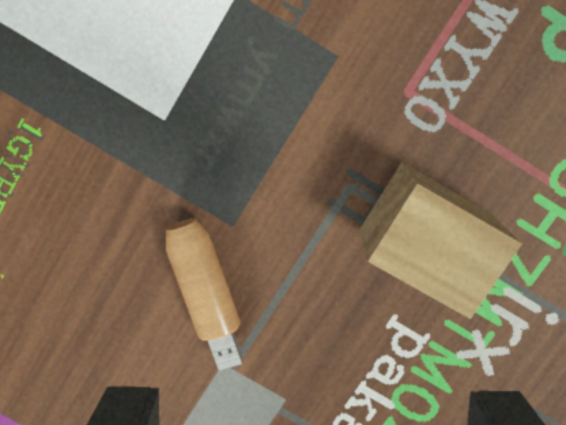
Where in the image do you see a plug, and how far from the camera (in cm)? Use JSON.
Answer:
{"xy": [204, 289], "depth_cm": 21.4}

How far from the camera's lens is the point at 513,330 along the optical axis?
228 mm

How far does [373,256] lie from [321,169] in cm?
3.8

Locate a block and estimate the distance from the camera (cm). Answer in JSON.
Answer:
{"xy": [437, 241], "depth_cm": 18.8}

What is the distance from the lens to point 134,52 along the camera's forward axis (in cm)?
20.6

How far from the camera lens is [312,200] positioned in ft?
0.714

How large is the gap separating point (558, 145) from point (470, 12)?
5.1cm

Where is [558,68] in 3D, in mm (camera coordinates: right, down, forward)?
(85, -44, 204)

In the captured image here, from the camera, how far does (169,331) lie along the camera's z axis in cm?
23.2

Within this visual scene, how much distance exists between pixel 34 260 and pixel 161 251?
43 millimetres

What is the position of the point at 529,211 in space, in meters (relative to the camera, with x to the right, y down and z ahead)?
(0.080, 0.000, 0.216)

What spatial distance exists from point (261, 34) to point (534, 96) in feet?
0.286

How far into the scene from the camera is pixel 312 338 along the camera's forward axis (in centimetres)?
23.1

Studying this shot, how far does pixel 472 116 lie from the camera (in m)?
0.209

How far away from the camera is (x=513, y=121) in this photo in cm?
20.9

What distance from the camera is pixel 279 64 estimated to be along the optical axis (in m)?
0.206
